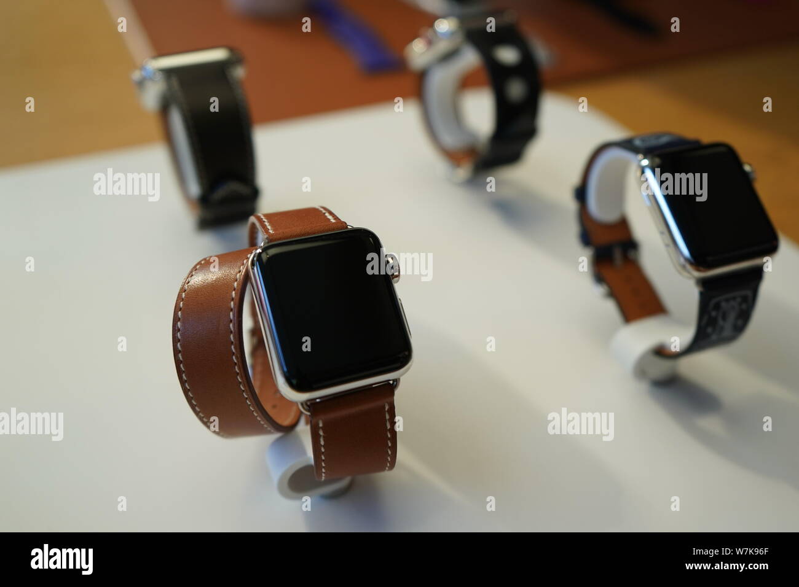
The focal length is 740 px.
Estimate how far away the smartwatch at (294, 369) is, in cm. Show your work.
Endpoints: (320, 205), (320, 482)
Actual span ≈ 6.5 cm
Span in pixels = 482 − 205 = 277 px
Distance = focal length × actual span ÷ span in pixels = 740 × 6.5 ÷ 277 = 17.4 cm
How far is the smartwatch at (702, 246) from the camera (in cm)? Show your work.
Endpoints: (673, 134), (673, 359)
Actual span ≈ 6.5 cm
Span in pixels = 359 − 134 = 225 px
Distance = focal length × actual span ÷ span in pixels = 740 × 6.5 ÷ 225 = 21.4 cm
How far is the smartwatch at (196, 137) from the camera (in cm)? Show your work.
Endpoints: (184, 52), (212, 228)
Actual span ≈ 6.8 cm
Span in pixels = √((212 − 184)² + (228 − 52)²) = 178 px
Distance = focal length × actual span ÷ span in pixels = 740 × 6.8 ÷ 178 = 28.3 cm
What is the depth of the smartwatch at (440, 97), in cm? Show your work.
Endpoints: (456, 4), (505, 166)
Actual span ≈ 7.2 cm
Span in pixels = √((505 − 456)² + (166 − 4)²) = 169 px
Distance = focal length × actual span ÷ span in pixels = 740 × 7.2 ÷ 169 = 31.5 cm
